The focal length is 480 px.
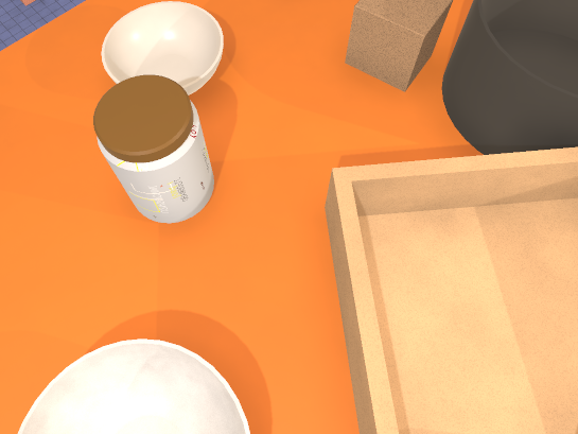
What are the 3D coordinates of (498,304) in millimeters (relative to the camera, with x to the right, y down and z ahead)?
(175, 72, 427)

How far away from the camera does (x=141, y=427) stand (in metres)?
0.380

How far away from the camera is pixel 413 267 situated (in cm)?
43.8

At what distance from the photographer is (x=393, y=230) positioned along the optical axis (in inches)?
17.81

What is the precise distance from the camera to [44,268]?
43.3 centimetres

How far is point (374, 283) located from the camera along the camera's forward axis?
0.432 m

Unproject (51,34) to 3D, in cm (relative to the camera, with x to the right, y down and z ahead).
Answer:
(-28.8, -22.1, 55.2)

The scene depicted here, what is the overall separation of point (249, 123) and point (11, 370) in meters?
0.316

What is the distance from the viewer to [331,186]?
0.409 m

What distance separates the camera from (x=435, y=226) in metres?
0.455

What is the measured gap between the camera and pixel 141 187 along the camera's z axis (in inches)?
15.04

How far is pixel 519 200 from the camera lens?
460 mm

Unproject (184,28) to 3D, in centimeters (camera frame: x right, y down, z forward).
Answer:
(-12.0, -21.6, 53.1)
